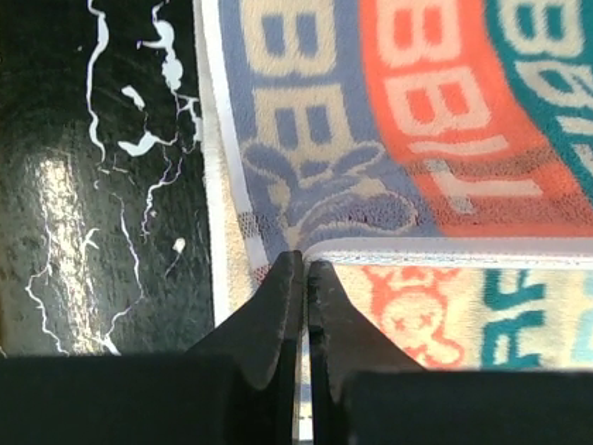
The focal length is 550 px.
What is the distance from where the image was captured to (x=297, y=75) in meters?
0.218

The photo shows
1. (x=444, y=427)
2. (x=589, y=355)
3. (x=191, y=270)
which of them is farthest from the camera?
(x=589, y=355)

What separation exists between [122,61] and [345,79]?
0.094 metres

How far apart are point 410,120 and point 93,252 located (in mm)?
148

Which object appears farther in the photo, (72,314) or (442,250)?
(72,314)

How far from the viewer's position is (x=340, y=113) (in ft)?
0.716

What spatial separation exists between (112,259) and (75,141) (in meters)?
0.054

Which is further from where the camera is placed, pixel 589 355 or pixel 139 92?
pixel 589 355

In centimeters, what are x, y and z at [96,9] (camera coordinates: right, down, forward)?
(-8.2, -8.8, 22.5)

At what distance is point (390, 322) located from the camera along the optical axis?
27.5cm

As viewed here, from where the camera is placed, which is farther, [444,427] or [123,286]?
[123,286]

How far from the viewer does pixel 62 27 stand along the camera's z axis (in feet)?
0.734

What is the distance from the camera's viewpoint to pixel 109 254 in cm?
24.8

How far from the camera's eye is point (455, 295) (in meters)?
0.280

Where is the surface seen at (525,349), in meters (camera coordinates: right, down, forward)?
(0.126, 0.069, 0.298)

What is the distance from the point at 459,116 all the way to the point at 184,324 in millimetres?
155

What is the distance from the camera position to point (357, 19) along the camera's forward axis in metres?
0.224

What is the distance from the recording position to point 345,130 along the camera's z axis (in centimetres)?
21.5

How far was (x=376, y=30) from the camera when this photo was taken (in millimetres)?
227

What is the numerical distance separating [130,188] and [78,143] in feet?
0.094

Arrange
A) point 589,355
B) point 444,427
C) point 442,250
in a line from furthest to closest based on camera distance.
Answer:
point 589,355, point 442,250, point 444,427

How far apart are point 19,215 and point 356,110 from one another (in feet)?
0.490

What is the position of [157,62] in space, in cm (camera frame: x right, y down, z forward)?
(-5.9, -6.8, 23.4)
